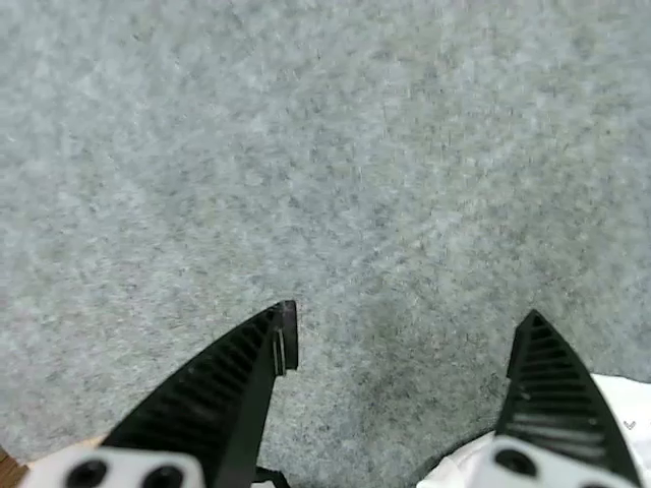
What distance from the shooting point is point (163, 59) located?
0.559 ft

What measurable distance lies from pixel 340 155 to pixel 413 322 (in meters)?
0.073

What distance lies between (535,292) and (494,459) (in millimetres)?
132

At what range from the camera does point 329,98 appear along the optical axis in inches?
6.84

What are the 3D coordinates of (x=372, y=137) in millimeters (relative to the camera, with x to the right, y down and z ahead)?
(23, -39, 176)

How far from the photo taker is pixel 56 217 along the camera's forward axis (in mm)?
178

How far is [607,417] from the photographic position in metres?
0.083

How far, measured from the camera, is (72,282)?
18.3cm

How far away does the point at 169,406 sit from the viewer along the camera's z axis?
90 millimetres

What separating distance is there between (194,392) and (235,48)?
12.7 centimetres

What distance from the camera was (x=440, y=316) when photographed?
0.616 feet

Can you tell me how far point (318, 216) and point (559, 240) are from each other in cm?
9.7

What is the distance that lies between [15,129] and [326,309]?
13.5cm

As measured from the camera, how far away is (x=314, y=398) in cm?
19.0

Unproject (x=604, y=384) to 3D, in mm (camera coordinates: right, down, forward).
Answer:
(123, 61, 195)

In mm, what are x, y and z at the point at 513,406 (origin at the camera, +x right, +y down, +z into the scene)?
(38, 32, 88)

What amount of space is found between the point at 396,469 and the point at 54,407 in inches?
5.68

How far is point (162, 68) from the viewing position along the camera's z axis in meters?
0.171
